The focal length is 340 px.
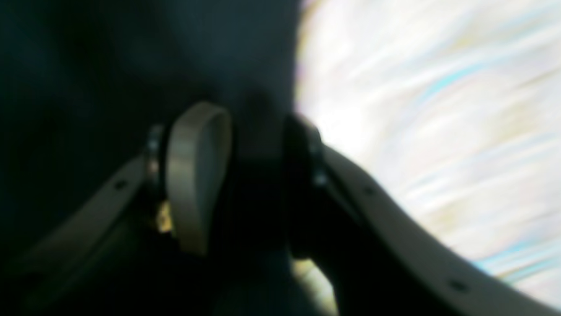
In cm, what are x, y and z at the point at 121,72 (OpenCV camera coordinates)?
(-5.5, -3.0, 11.2)

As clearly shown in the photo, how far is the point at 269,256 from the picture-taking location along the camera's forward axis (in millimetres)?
129

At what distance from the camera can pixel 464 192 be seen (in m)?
0.16

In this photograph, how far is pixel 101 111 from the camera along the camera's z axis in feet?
0.37

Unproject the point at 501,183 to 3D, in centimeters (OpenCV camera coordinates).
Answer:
(9.8, 1.1, 16.4)

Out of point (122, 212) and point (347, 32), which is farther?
point (347, 32)

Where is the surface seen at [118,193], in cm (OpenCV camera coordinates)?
(-3.8, 0.8, 7.7)

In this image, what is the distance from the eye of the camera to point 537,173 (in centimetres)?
16.8

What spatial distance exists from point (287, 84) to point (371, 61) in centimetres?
3.9

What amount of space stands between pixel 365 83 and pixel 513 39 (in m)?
0.07

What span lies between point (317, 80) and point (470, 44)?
2.68 inches

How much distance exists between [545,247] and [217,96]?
169 mm

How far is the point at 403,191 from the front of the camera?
154 millimetres

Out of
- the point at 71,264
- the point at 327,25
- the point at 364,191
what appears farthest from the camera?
the point at 327,25

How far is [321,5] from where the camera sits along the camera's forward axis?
0.14m

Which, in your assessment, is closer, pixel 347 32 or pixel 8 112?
pixel 8 112

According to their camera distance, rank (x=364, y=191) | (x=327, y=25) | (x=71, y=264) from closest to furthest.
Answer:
(x=71, y=264) → (x=364, y=191) → (x=327, y=25)

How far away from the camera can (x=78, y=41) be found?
10.8cm

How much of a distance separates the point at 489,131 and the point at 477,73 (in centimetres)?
2.6

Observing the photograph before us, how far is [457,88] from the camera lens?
15.3 centimetres

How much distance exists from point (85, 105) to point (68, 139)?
1.4 cm

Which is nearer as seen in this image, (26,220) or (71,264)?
(71,264)

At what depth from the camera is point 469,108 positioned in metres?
0.16
